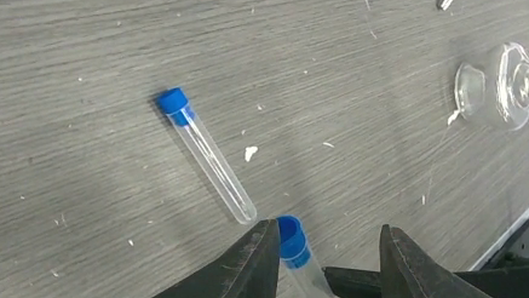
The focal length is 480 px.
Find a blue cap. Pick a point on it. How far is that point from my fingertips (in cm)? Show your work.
Where the fingertips would meet: at (327, 232), depth: about 14.9 cm
Blue cap: at (294, 253), depth: about 16.8 cm
Forward = object depth - fingertip depth = 16.8 - 14.9 = 1.9 cm
Right of the fingertips: about -1.2 cm
Down from the fingertips: about 1.0 cm
Straight-line distance = sqrt(forward^2 + right^2 + down^2) = sqrt(1.9^2 + (-1.2)^2 + 1.0^2) = 2.5 cm
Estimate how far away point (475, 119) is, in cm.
45.7
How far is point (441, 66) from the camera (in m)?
0.423
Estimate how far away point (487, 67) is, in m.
0.425
